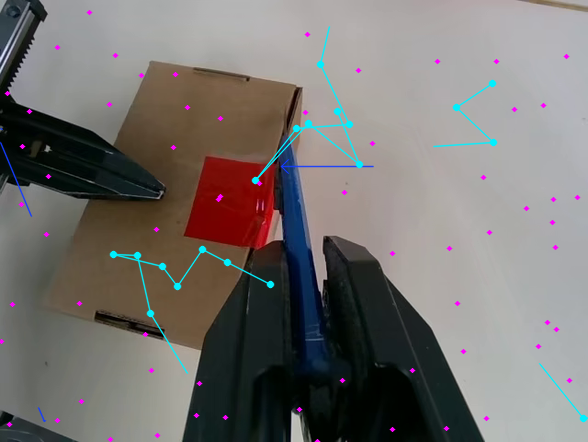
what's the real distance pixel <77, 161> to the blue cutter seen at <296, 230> Around 133 mm, point to point.
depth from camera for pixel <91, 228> Its depth is about 182 mm.
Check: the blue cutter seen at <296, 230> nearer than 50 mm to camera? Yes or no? no
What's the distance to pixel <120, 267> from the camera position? It's about 176 mm away.
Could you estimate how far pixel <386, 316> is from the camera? Estimated at 65 mm.
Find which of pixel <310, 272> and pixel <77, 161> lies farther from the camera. Pixel <77, 161> is further away.
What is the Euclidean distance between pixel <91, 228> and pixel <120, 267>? ~26 mm
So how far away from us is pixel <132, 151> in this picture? Pixel <132, 151> sits about 197 mm away.
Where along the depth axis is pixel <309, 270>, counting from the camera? Estimated at 80 mm.
